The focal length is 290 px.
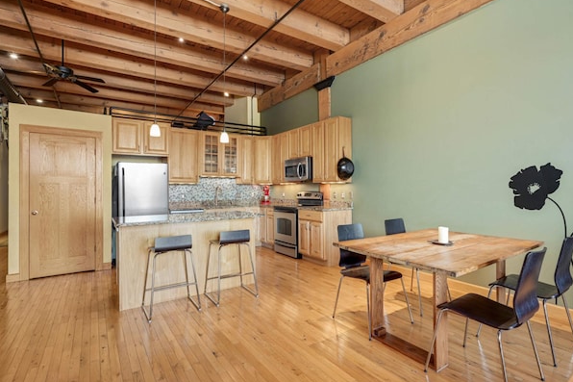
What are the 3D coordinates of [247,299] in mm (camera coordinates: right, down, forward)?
(-448, 1262, 3426)

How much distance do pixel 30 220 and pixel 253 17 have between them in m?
4.29

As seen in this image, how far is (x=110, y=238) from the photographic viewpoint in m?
4.87

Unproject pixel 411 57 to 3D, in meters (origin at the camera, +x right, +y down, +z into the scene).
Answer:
(1.76, -1.87, 4.07)

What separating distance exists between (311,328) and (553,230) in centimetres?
255

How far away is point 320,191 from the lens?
5694 mm

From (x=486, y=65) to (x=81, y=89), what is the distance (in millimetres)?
7999

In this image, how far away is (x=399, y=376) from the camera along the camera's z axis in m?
1.98

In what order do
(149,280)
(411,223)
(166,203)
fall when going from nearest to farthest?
(149,280)
(411,223)
(166,203)

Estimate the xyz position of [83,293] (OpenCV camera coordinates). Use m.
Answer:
(-2.52, 1.28, 3.70)

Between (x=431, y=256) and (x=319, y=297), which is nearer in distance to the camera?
(x=431, y=256)

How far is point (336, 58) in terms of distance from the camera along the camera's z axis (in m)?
5.23

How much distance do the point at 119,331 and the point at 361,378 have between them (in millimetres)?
2150

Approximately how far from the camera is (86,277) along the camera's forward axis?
4408 millimetres

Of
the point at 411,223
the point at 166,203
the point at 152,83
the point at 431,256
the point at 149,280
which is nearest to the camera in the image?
the point at 431,256

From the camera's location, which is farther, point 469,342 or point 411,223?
point 411,223

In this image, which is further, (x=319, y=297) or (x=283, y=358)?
(x=319, y=297)

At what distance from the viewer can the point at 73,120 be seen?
15.1 ft

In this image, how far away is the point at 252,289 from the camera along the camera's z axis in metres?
3.78

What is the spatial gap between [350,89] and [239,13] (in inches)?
84.1

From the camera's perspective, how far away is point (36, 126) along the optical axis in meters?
4.34

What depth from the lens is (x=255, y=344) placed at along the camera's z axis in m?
2.43

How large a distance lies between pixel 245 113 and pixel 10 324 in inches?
237
